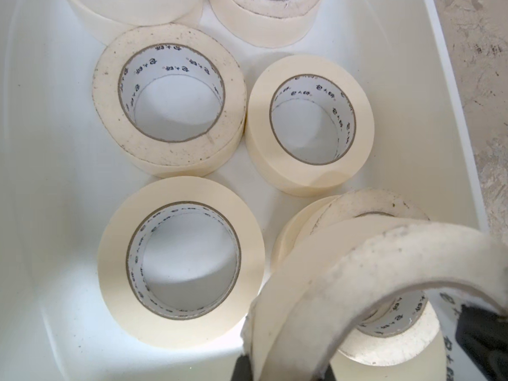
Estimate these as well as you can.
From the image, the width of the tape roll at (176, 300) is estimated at 0.115 m.
